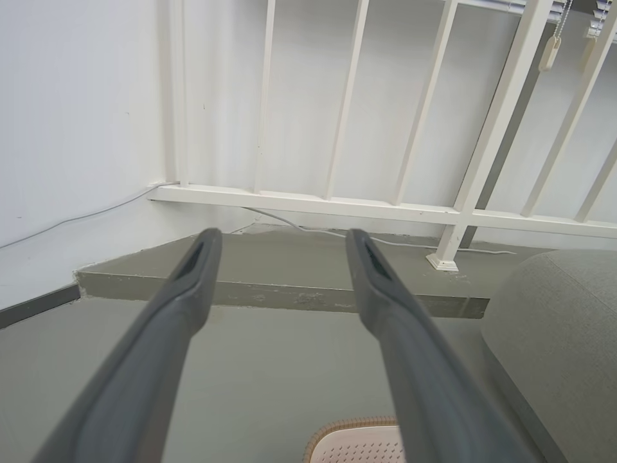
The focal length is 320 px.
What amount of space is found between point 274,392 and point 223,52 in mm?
794

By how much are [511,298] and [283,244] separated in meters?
0.575

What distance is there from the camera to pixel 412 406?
0.211 ft

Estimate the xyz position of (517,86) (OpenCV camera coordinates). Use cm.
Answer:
(49.0, -34.2, 77.0)

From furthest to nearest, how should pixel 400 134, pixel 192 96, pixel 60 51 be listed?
pixel 400 134, pixel 192 96, pixel 60 51

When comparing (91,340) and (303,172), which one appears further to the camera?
(303,172)

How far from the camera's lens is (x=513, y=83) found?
2.523 ft

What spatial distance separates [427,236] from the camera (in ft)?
3.808

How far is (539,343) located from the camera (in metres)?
0.564

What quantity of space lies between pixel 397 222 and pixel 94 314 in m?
0.960

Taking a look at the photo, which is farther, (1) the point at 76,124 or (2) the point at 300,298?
(2) the point at 300,298

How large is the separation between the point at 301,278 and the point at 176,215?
0.392 meters

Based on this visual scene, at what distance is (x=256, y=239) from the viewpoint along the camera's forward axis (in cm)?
96.6

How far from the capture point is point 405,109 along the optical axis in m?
1.000

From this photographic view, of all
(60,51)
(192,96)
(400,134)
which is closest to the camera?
(60,51)

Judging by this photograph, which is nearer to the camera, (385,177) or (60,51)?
(60,51)

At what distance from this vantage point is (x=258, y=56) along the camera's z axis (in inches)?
32.87

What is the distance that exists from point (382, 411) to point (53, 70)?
0.883 metres

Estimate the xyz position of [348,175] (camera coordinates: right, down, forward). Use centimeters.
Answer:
(13.0, -18.9, 108.3)

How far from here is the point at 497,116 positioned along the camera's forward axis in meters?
0.807

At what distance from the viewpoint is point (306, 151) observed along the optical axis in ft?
3.371

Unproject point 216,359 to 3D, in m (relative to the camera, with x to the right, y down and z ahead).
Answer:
(-0.195, 0.271, 0.654)

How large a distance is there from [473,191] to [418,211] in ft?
0.514
